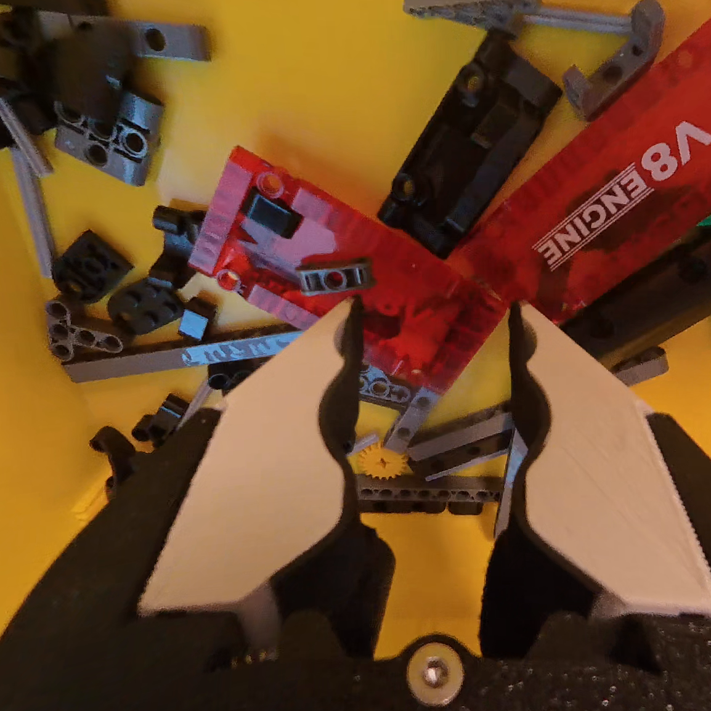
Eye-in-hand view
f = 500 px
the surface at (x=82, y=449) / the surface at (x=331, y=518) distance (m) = 0.16
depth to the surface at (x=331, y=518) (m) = 0.07
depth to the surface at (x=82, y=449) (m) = 0.21
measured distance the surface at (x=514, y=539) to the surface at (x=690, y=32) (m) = 0.14
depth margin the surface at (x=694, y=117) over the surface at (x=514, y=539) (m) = 0.05
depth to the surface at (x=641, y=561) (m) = 0.06
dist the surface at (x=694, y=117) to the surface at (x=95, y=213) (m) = 0.18
